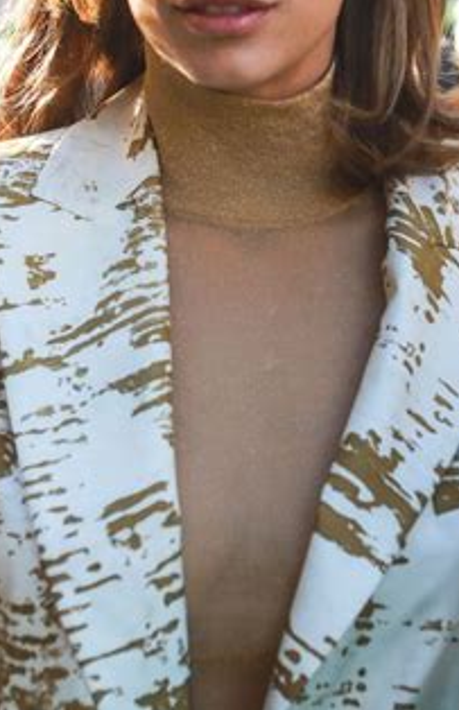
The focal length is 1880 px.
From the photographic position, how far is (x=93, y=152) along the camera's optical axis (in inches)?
68.2

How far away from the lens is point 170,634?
1.56 metres

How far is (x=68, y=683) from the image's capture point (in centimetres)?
155

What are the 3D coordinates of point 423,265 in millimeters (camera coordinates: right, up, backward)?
(173, 79, -1670)

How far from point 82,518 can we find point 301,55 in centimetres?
47

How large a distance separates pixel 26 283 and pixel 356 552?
1.19ft

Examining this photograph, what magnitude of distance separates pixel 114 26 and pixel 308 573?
2.02 ft

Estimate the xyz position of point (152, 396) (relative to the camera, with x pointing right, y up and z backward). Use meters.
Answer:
(-0.07, -0.04, -1.60)

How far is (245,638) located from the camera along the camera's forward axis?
1617mm

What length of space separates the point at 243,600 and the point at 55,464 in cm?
20

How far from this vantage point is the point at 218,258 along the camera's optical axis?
1715 mm

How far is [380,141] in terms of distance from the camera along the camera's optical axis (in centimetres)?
178

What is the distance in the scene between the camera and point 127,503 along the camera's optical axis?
1.57 meters

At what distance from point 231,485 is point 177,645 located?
15 cm

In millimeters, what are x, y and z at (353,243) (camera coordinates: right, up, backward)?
(116, 105, -1758)

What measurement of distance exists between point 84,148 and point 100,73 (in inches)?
6.0

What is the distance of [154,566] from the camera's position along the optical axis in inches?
61.5

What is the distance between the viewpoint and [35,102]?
1.87 metres
